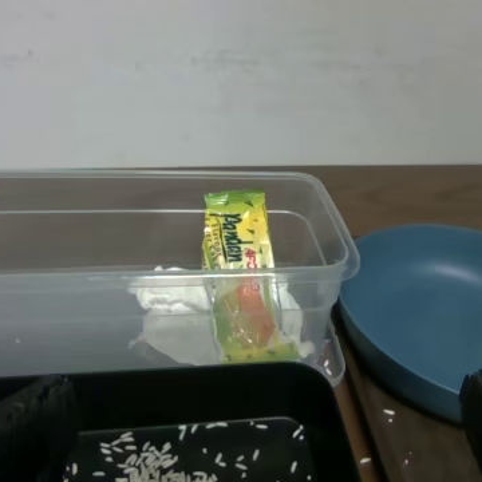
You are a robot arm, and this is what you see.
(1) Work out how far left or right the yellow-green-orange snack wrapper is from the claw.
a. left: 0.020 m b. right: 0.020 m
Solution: a
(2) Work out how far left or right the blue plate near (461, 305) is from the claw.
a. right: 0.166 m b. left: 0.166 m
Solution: a
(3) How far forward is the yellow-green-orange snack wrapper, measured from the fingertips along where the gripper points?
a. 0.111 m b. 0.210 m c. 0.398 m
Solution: b
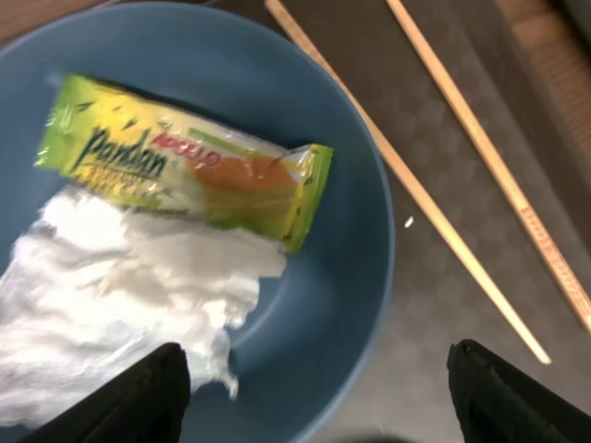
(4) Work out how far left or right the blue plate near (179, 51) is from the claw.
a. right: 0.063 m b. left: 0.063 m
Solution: b
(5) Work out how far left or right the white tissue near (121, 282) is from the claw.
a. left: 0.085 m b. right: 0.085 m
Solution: a
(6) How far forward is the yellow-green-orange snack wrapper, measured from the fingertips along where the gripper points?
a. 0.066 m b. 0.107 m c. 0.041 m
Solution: b
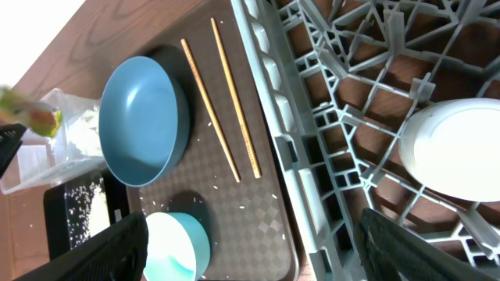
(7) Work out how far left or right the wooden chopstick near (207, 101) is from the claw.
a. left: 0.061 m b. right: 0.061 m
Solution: a
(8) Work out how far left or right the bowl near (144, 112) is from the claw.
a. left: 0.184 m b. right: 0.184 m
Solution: a
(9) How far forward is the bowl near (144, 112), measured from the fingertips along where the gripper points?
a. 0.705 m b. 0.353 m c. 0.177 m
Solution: b
